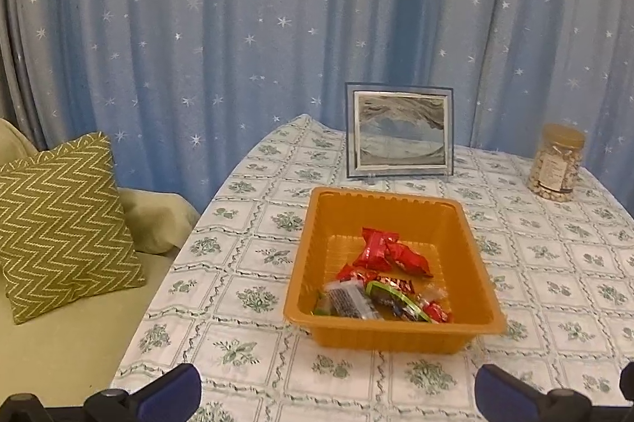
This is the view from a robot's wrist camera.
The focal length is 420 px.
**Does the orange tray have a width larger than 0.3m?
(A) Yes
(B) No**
B

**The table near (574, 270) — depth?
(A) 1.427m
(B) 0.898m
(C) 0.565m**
C

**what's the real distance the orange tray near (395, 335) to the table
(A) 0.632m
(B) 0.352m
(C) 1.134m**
B

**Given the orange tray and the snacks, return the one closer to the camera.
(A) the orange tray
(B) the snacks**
A

